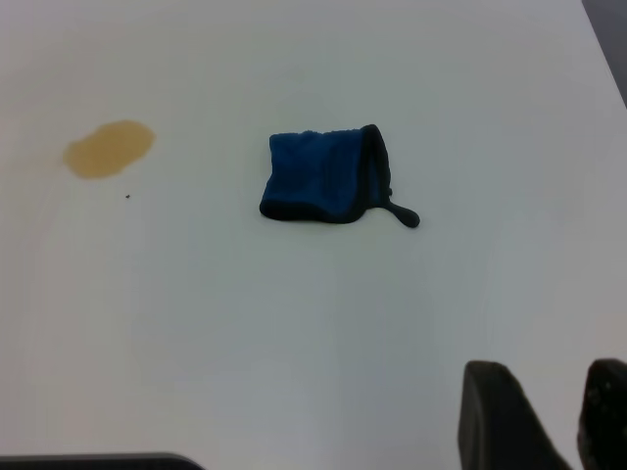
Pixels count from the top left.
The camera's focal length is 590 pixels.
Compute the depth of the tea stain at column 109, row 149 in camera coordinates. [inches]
It's about 24.4 in away.
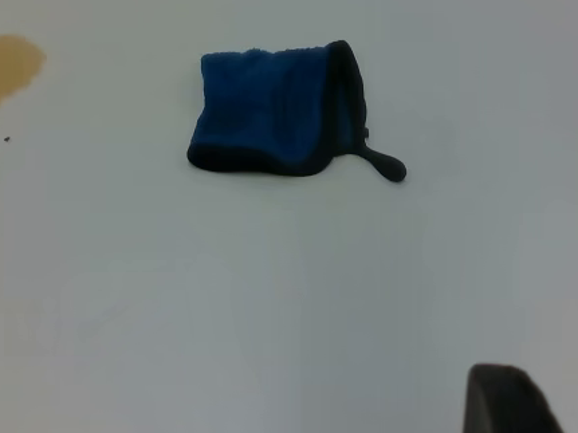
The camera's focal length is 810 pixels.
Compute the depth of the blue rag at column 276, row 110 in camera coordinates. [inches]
It's about 22.6 in away.
